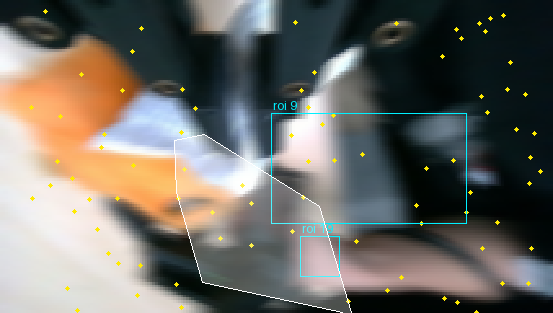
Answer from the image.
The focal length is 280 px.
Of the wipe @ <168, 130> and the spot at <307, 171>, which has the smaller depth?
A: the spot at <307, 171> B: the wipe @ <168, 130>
B
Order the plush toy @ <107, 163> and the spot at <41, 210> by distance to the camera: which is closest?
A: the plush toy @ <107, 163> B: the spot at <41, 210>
A
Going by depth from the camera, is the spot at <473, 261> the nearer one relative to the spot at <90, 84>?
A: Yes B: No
B
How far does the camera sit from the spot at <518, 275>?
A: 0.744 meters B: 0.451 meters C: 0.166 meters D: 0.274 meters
D
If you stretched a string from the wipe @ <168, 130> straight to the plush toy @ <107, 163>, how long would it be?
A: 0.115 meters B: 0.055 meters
B
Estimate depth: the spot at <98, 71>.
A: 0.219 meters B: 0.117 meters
B
